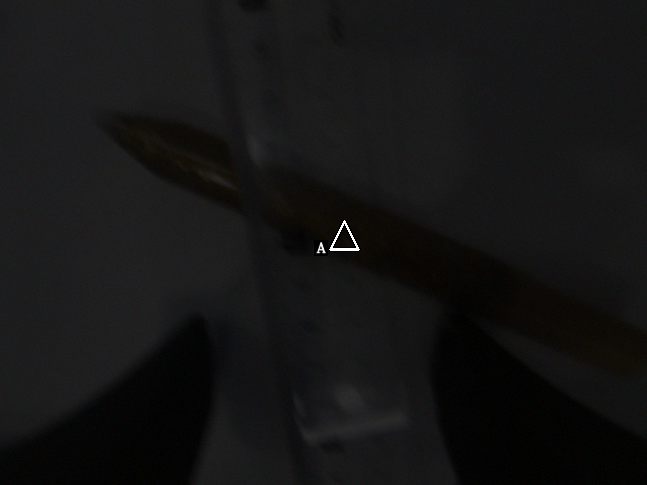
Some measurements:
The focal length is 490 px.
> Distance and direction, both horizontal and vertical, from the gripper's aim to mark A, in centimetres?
0.5 centimeters to the right and 2.6 centimeters up, roughly.
